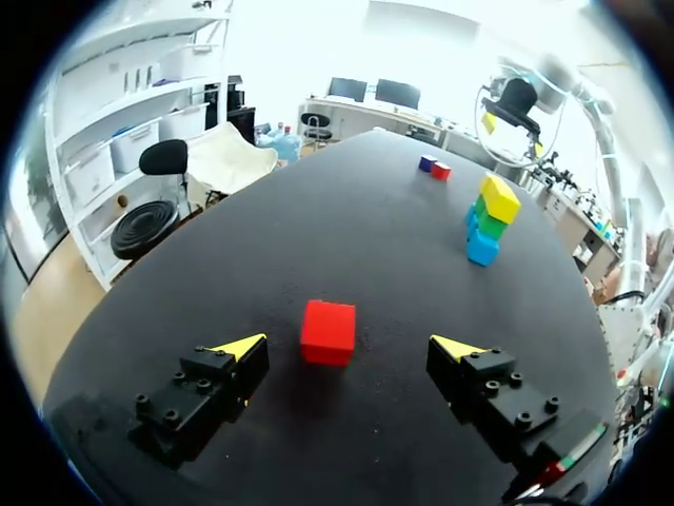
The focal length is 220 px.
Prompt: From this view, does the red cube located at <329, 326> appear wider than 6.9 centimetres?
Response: Nope

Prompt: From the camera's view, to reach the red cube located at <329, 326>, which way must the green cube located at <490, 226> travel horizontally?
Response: Left

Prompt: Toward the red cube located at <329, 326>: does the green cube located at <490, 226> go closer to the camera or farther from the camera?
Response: Closer

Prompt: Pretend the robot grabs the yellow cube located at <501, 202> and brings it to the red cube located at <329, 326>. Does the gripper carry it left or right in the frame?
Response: Left

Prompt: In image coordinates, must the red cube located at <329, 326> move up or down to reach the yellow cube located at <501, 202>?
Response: Up

